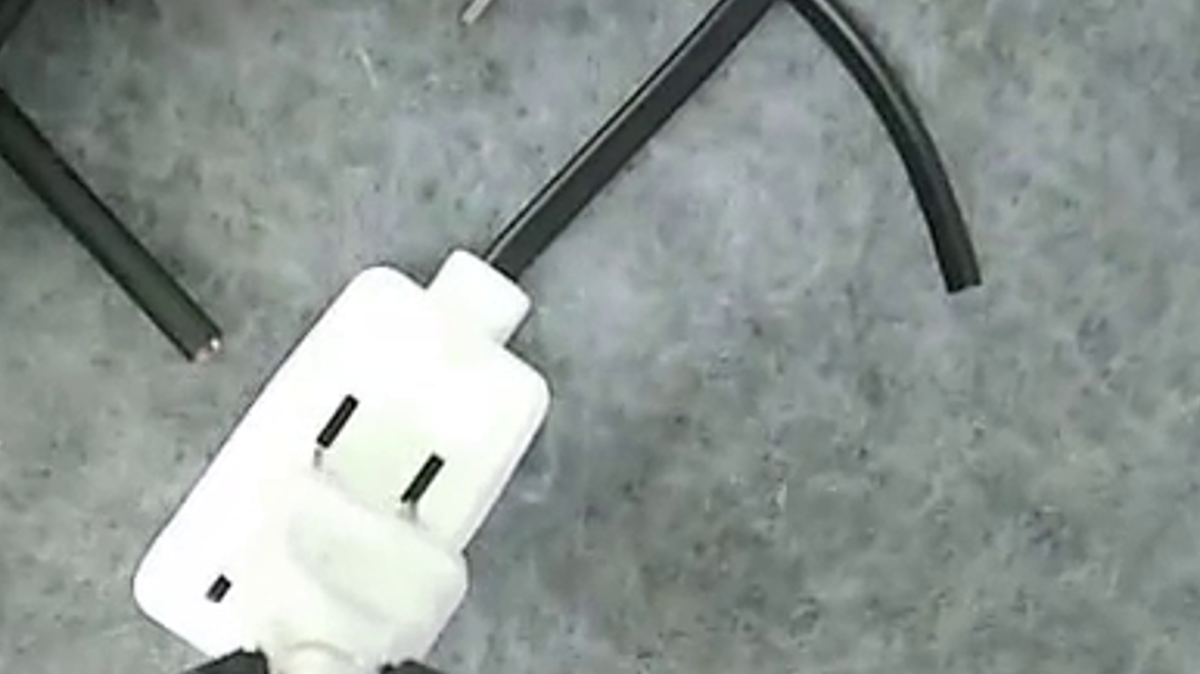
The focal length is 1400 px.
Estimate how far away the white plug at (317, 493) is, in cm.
16.2
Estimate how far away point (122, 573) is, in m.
0.180
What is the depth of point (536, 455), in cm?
18.2
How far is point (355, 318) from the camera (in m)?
0.160
